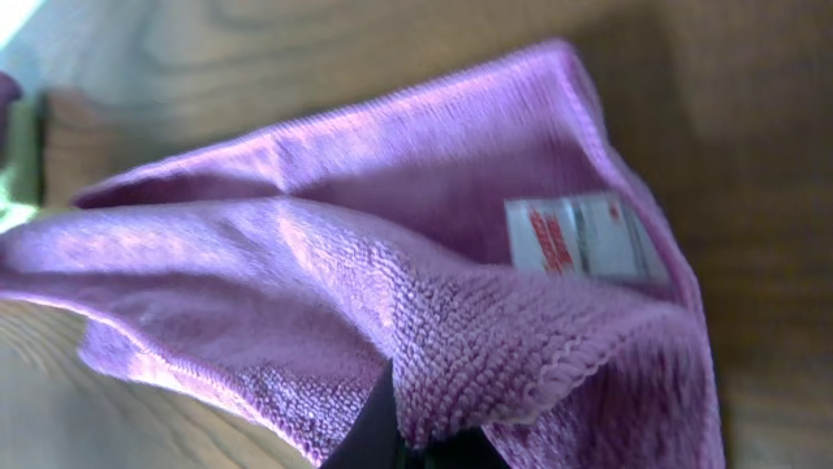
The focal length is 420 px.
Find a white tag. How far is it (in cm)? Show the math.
Position in the image: (585, 237)
Edge pixels: (509, 239), (650, 239)
Apparent size = 650 - 509 = 141 px
Physical size ≈ 3.4 cm
Depth = focal length × physical size / apparent size = 420 × 3.4 / 141 = 10.1 cm
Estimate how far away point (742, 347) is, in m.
0.093
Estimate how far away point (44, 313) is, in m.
0.391
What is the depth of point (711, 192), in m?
0.096
